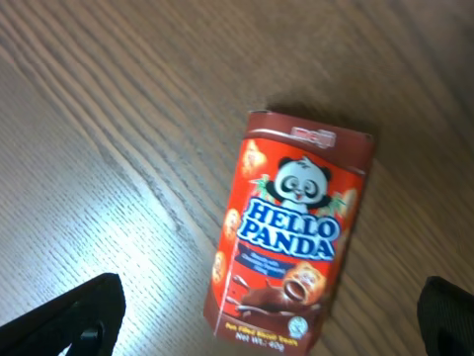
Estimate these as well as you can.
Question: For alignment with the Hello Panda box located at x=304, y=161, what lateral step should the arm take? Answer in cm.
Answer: right by 2.1 centimeters

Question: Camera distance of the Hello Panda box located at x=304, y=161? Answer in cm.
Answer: 18.7 centimeters

